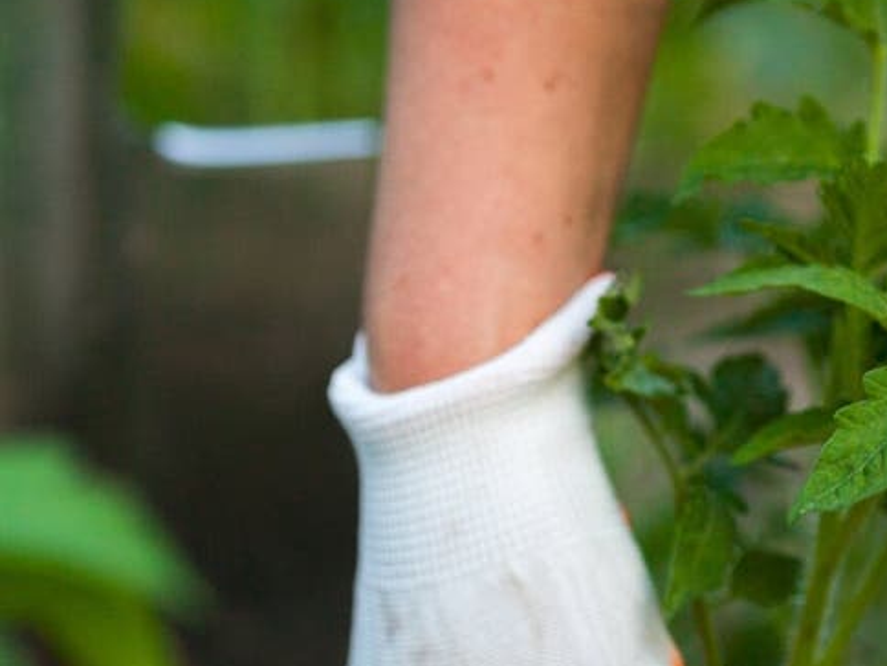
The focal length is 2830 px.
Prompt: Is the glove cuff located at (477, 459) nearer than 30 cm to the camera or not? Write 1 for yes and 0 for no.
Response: 0

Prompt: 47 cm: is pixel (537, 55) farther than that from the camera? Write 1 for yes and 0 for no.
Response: 1

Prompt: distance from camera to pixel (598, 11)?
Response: About 68.8 cm

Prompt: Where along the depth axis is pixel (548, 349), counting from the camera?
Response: About 68.5 cm

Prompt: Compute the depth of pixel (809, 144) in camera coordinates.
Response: About 65.1 cm

